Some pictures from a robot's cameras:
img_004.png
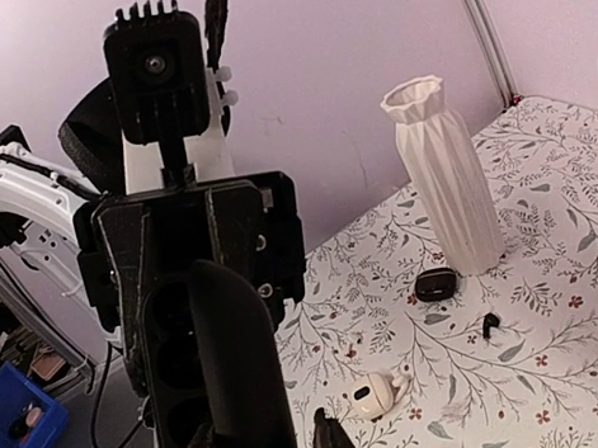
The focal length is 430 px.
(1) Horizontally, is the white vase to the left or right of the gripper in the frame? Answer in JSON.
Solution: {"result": "right"}
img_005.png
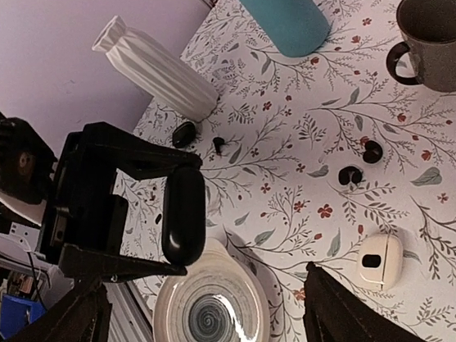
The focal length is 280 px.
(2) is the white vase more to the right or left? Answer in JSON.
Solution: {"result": "left"}
